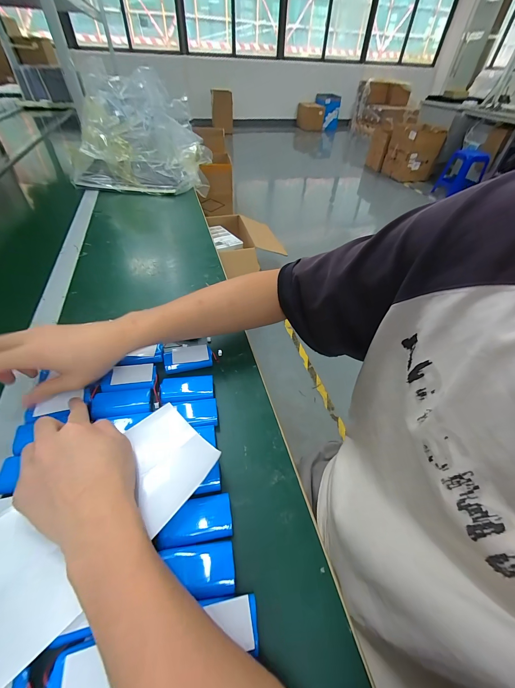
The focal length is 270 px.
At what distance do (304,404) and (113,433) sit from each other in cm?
101.0

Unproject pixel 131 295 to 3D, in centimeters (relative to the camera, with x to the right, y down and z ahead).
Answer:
(-25.9, -10.0, 56.3)

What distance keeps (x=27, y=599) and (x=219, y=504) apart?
0.155 meters

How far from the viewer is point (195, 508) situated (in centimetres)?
26.6

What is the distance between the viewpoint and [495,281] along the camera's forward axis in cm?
20.6

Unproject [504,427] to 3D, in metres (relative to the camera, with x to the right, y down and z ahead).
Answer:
(0.161, 0.054, 0.179)

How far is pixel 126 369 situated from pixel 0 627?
24.1 centimetres

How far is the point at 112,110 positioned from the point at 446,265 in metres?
1.038

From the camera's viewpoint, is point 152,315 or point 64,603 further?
point 152,315

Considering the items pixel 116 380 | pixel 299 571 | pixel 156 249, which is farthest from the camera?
pixel 156 249

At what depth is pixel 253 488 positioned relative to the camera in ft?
0.980

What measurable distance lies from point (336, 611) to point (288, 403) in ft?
3.220

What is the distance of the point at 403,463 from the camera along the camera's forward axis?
299 mm

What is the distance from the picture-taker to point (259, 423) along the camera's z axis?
0.353 metres

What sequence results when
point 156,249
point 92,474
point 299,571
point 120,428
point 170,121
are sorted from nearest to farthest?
point 92,474
point 299,571
point 120,428
point 156,249
point 170,121

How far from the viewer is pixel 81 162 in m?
0.833

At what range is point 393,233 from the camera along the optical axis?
0.922 ft

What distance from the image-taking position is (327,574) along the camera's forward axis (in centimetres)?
25.3

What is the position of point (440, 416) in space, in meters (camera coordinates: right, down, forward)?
(0.150, 0.060, 0.225)

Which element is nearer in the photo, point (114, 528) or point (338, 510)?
point (114, 528)

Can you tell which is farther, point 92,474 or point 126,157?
point 126,157

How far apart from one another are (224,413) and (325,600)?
0.670 ft

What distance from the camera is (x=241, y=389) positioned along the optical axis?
0.385 meters
